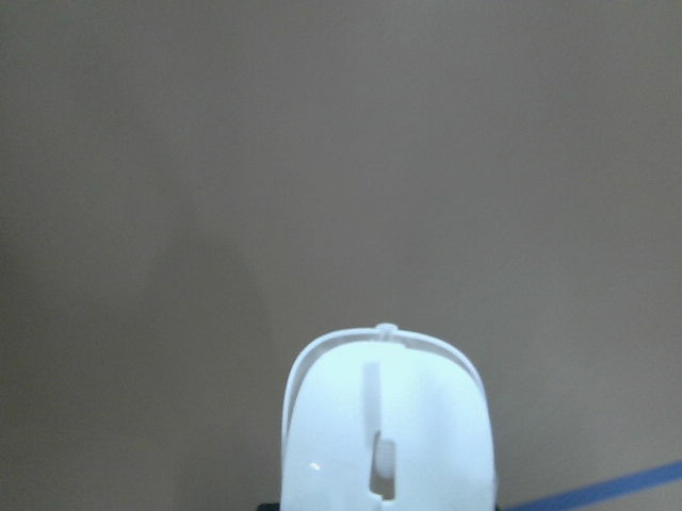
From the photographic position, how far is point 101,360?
0.704 ft

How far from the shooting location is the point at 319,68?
8.64 inches

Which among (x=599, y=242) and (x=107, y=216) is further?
(x=599, y=242)

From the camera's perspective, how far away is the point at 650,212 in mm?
253

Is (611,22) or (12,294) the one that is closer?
(12,294)

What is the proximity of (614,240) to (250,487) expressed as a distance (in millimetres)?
214

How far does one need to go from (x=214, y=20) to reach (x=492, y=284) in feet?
0.571

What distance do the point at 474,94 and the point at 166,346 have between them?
0.599 ft

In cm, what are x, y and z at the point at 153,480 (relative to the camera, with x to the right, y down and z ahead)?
(-8.4, 10.1, 22.3)

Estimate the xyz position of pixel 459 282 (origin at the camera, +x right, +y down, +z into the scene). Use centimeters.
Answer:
(5.7, 1.2, 23.9)

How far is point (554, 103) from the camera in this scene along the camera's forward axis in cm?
24.0

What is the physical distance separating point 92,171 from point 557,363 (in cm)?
23.6

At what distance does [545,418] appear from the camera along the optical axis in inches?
9.88

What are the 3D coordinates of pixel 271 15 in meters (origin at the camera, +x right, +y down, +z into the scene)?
(-0.030, -0.105, 0.214)

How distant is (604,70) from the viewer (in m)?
0.243

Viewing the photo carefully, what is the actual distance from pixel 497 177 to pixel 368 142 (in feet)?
0.214

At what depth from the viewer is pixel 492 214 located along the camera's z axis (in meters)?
0.239

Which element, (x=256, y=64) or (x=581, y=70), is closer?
(x=256, y=64)

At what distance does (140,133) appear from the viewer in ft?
0.682

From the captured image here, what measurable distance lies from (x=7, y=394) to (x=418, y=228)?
194mm

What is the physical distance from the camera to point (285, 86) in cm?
21.7
